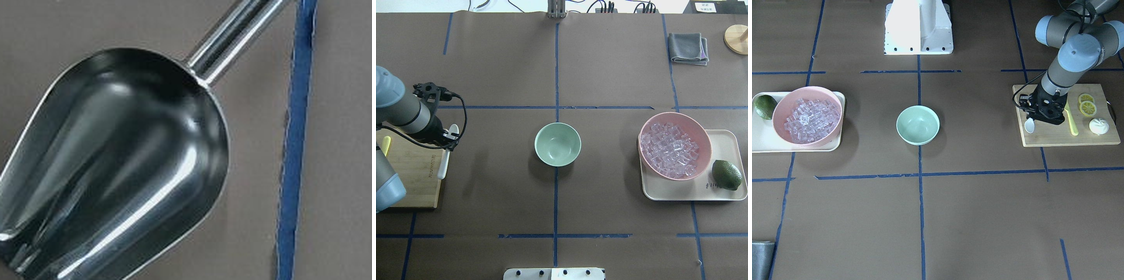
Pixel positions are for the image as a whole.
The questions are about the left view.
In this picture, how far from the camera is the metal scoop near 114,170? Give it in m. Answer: 0.333 metres.
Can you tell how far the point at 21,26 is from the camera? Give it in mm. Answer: Its depth is about 369 millimetres.
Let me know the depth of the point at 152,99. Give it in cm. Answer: Roughly 32.7 centimetres.
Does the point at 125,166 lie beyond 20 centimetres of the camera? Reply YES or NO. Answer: YES
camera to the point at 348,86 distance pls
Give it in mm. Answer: Depth: 354 millimetres.
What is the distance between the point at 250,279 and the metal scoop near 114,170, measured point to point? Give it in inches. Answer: It's about 3.9 inches.
